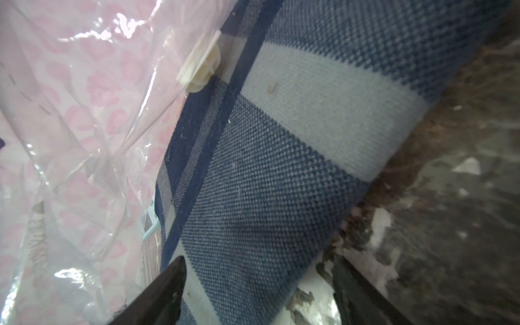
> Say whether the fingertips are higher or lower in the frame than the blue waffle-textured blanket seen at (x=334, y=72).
lower
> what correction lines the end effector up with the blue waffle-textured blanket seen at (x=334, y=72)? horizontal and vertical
right: 3.3 cm and up: 8.5 cm
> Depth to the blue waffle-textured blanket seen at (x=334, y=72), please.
8.0 cm
